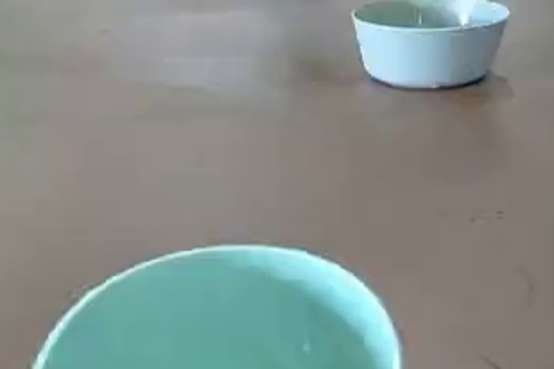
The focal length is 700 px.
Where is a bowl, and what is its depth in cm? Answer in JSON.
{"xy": [418, 43], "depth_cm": 49.0}
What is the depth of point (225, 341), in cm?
15.4
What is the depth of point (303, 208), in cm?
35.8
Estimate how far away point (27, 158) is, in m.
0.44
